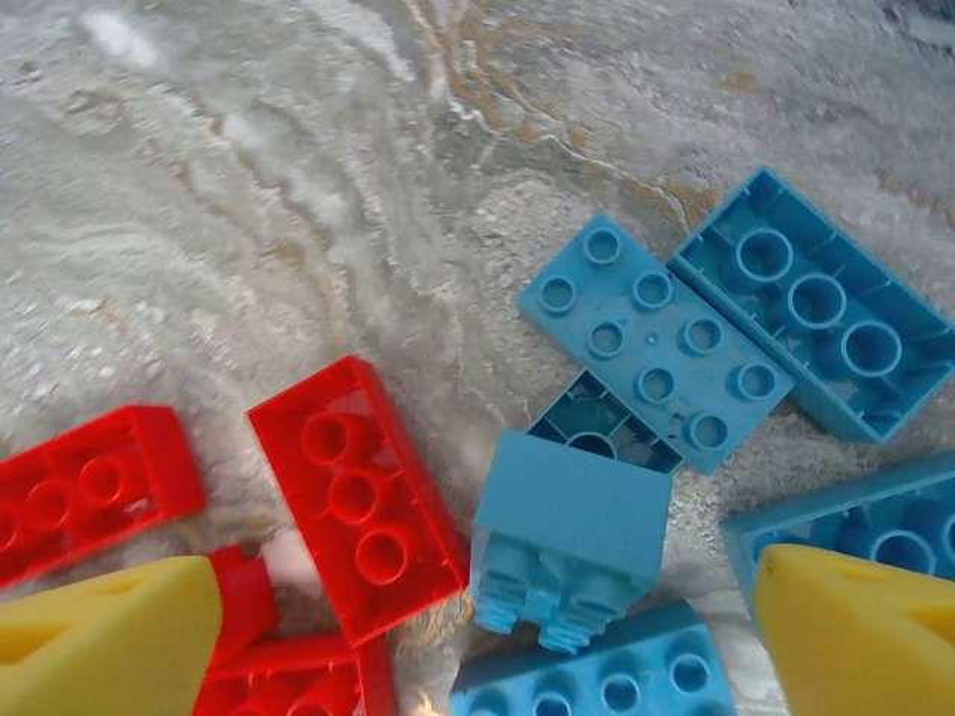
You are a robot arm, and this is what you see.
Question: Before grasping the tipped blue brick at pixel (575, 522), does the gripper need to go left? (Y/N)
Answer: N.

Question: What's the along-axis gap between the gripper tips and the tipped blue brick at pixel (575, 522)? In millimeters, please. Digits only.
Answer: 5

